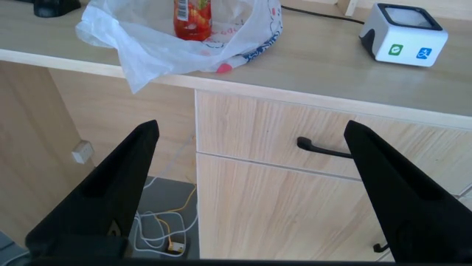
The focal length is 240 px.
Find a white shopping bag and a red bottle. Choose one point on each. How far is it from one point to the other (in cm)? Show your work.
White shopping bag: pixel (147, 44), depth ≈ 26.3 cm
Red bottle: pixel (193, 17), depth ≈ 37.7 cm
Gap across the image ≈ 9.1 cm
Depth gap = 37.7 − 26.3 = 11.4 cm
Total distance = √(gap across the image² + depth gap²) = √(9.1² + 11.4²) = 14.6 cm
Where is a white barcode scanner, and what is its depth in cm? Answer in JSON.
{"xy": [405, 33], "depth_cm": 37.7}
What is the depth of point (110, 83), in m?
0.917
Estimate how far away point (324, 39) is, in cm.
45.9
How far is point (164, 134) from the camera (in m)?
1.054
